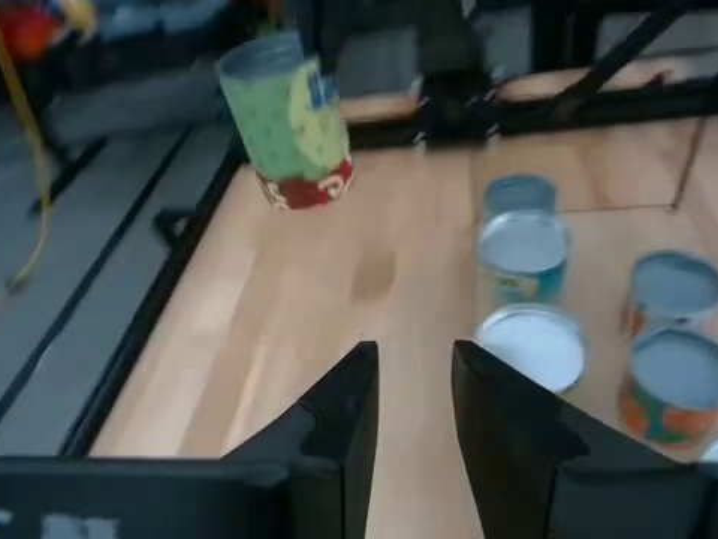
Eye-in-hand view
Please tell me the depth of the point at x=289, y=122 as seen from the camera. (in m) 0.238 meters
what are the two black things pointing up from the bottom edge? gripper fingers
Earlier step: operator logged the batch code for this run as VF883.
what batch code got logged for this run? The batch code logged was VF883.
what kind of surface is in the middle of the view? light wood tabletop
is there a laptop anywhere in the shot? No, there's no laptop in view.
